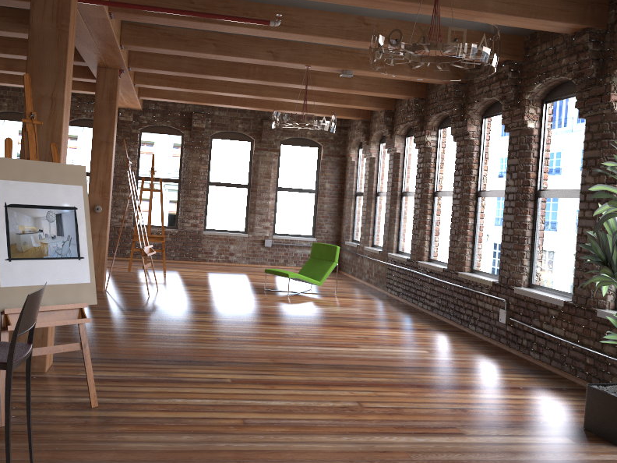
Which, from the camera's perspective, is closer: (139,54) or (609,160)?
(609,160)

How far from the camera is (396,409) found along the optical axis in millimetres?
4955

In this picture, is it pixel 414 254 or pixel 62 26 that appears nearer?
pixel 62 26

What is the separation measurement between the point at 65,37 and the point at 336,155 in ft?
33.3

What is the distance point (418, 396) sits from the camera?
535 centimetres

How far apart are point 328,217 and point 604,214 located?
34.5 feet

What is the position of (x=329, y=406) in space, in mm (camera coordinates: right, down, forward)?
(145, 1231, 4908)

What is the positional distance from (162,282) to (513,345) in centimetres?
583

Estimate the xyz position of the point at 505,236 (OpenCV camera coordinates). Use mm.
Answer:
(2185, 55, 7683)

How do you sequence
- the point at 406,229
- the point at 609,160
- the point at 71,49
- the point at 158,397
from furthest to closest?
the point at 406,229
the point at 609,160
the point at 71,49
the point at 158,397

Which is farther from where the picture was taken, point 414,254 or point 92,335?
point 414,254

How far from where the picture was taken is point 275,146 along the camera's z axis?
14722 mm

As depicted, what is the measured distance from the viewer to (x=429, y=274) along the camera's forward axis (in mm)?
9824

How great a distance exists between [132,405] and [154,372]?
0.87 m

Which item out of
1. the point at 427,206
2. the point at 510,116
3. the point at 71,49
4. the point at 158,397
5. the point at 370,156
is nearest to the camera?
the point at 158,397

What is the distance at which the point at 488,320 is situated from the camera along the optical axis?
7.96 m

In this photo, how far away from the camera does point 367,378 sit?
579 cm

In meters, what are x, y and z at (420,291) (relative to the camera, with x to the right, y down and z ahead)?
(1.64, 0.87, 10.15)

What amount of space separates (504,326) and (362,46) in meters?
3.40

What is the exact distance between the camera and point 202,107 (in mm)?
14366

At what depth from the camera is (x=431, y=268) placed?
9.74m

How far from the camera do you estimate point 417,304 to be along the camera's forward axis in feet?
33.5

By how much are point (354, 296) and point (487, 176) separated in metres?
3.31
